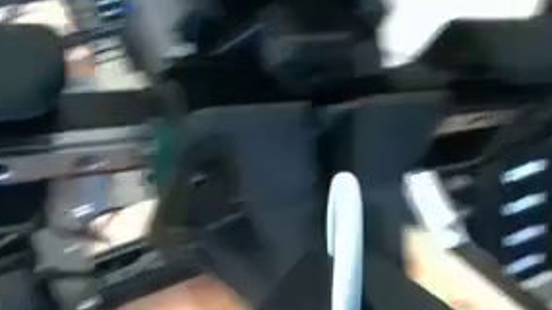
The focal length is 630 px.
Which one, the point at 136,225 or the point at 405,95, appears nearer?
the point at 405,95

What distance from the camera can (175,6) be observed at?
0.162 metres

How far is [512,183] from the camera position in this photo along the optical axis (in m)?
0.713

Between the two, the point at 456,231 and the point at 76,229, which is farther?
the point at 76,229

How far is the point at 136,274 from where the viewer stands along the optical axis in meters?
0.594

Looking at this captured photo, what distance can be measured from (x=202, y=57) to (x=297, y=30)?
0.081 ft

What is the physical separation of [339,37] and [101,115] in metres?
0.065

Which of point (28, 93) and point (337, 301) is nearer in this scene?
point (337, 301)

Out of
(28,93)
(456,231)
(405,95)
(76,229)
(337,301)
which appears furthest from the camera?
(76,229)

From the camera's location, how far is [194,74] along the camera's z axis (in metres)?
0.153

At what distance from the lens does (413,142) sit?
0.529 ft

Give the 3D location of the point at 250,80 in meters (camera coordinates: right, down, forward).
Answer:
(-0.006, -0.019, 0.160)

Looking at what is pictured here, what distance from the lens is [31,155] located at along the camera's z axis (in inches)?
5.93

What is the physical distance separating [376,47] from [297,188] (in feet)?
0.163

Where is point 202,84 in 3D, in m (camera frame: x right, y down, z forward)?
(-0.018, -0.017, 0.152)

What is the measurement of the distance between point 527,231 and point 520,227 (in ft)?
0.047

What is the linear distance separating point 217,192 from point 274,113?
0.025 m

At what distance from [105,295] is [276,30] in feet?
1.587

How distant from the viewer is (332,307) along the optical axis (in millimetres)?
85

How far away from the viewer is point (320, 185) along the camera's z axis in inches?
6.07

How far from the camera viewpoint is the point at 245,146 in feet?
0.464

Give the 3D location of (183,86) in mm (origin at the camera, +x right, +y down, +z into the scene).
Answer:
(-22, -16, 149)

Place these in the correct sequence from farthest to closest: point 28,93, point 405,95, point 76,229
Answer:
1. point 76,229
2. point 405,95
3. point 28,93
